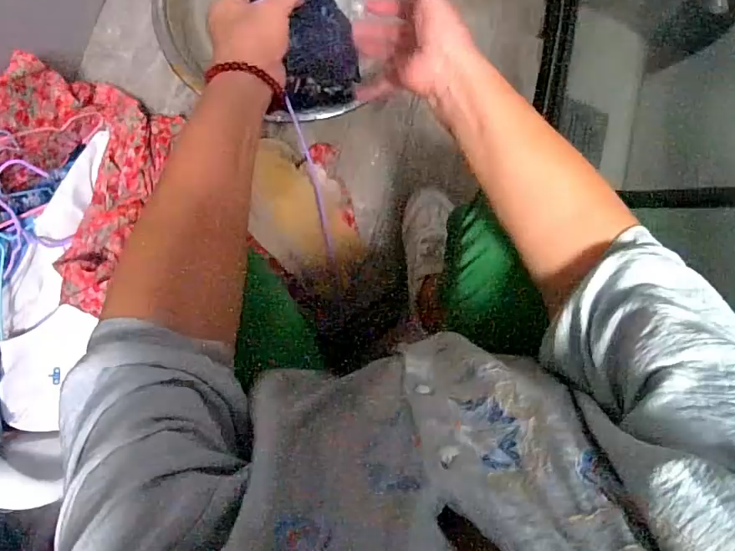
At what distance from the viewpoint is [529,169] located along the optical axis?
329 mm

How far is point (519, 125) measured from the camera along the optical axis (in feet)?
1.09

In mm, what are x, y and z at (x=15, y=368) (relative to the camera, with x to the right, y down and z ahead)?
(-439, 124, 527)

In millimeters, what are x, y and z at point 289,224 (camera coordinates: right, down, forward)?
(-105, -68, 688)

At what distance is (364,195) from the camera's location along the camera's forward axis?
756 millimetres

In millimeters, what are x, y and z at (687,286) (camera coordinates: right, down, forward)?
(188, 9, 262)

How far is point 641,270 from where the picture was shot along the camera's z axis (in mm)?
272

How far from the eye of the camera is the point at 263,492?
0.21 metres

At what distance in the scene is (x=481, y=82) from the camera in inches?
13.25

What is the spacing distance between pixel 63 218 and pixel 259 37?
412 millimetres

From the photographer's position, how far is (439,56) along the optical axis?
0.35 meters

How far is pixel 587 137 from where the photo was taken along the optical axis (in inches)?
31.87

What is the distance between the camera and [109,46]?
684mm
